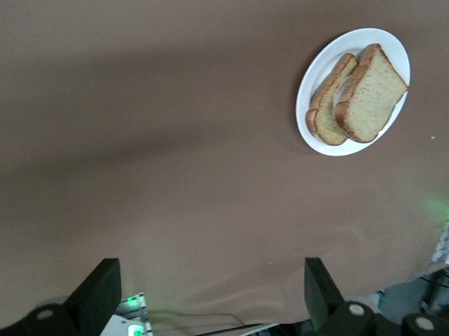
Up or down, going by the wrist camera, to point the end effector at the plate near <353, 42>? up
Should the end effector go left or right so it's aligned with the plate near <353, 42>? right
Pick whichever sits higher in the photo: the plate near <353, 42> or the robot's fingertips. the plate near <353, 42>
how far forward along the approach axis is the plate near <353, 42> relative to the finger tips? 34.6 cm
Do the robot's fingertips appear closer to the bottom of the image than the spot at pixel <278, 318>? no
